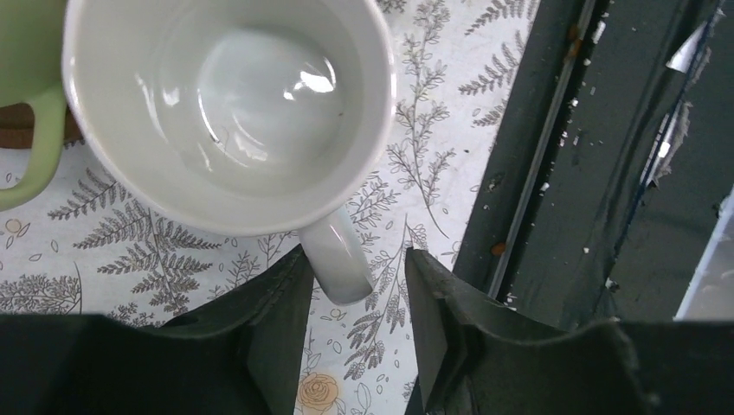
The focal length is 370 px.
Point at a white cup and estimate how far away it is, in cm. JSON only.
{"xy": [200, 147], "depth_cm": 11.9}
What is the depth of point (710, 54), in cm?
20.9
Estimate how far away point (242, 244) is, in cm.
21.0
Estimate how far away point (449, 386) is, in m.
0.084
